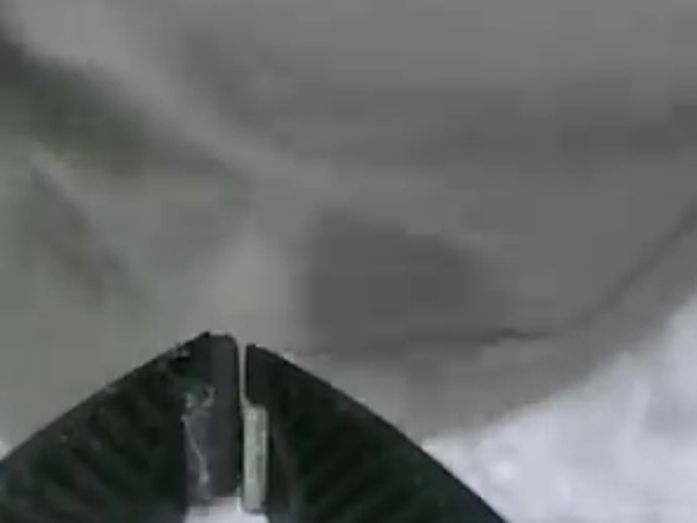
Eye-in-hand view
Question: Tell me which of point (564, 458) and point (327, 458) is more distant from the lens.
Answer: Point (564, 458).

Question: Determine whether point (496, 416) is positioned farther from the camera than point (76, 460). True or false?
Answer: True

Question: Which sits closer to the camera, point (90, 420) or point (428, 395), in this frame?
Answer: The closer one is point (90, 420).

